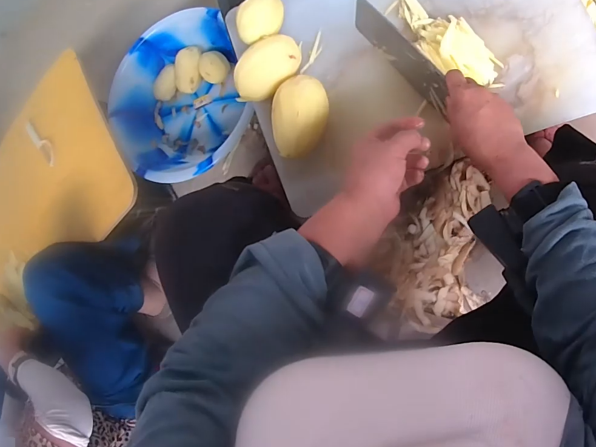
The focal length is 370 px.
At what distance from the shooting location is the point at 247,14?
1.523 feet

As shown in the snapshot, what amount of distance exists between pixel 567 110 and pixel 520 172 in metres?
0.248

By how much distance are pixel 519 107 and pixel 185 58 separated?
0.698 meters

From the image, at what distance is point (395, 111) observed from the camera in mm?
472

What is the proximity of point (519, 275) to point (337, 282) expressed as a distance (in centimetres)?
18.1

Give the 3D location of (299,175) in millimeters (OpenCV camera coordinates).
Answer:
(1, -65, 510)

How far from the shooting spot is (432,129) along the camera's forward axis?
47.6 cm

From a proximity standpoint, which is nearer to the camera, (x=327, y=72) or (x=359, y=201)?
(x=359, y=201)

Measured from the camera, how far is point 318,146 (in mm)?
494

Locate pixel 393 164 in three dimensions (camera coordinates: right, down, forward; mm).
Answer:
(86, -54, 329)

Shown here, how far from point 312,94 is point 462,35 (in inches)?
8.81

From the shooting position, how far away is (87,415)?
1.353 feet

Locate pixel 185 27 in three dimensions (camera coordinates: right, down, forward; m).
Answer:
(-0.280, -0.443, 0.744)

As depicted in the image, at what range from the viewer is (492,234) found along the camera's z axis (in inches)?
13.03

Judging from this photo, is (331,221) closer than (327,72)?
Yes

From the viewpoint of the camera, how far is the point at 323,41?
19.78 inches

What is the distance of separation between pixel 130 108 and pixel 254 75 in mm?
435

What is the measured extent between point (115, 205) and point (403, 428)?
1.831 feet

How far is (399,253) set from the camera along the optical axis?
2.244 feet

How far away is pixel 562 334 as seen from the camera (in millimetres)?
252
